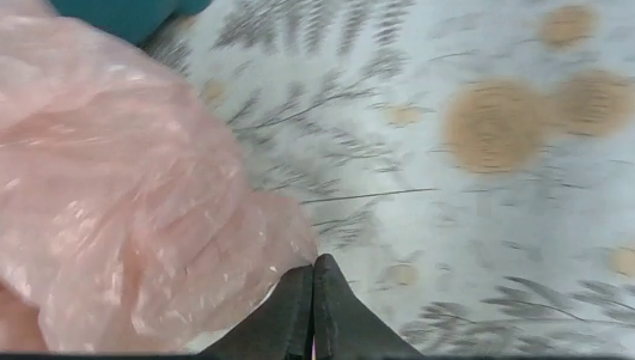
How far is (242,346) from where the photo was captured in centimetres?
8.1

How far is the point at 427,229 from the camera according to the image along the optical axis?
0.765ft

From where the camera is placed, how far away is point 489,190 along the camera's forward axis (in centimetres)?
22.8

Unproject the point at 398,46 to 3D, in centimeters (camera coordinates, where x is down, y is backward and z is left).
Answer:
(-6.7, -26.2, -4.1)

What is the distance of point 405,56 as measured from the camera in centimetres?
25.9

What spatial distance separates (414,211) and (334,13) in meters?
0.117

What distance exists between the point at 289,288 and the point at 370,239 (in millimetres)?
133

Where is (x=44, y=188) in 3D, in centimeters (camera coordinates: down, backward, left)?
(0.2, -14.2, 7.5)

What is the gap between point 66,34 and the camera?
0.157 m

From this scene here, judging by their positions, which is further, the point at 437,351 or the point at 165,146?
the point at 437,351

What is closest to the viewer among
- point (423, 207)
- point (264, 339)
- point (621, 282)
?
point (264, 339)

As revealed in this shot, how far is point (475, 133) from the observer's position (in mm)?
236

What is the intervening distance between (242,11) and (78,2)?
0.089m

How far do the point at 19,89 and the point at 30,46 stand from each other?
0.57 inches

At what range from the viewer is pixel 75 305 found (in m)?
0.136

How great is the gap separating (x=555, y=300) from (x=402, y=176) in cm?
8.4

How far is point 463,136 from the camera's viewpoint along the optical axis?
0.238 meters

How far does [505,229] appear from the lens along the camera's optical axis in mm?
221

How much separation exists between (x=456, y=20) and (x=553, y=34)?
0.045 meters

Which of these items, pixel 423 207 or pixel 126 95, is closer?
pixel 126 95

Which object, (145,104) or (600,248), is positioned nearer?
(145,104)

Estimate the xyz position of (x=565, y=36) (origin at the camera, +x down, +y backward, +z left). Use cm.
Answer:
(-6.4, -23.3, -11.1)

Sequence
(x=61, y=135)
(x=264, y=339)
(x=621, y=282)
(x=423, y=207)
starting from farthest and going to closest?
(x=423, y=207) → (x=621, y=282) → (x=61, y=135) → (x=264, y=339)
